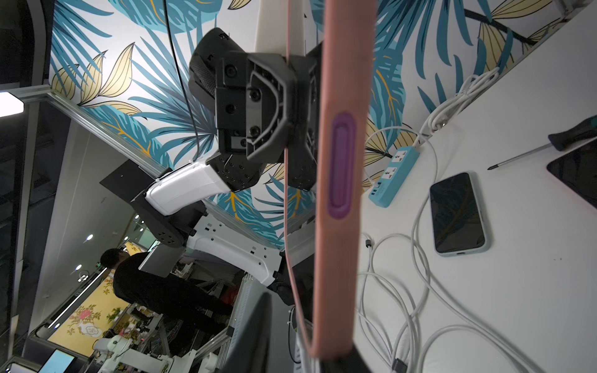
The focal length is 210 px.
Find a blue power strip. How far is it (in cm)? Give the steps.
Location: (395, 176)
Edge pixels: (376, 205), (411, 146)
Apparent size = √((411 - 376)² + (205 - 146)²) = 69 px
Actual size ≈ 16.3 cm
Distance from the camera = focal length × actual size / apparent size = 210 × 16.3 / 69 = 49.6 cm
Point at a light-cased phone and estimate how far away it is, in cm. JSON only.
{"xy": [459, 214], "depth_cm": 35.5}
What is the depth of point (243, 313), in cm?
81.2
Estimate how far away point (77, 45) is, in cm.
58.3
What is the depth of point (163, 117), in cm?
66.1
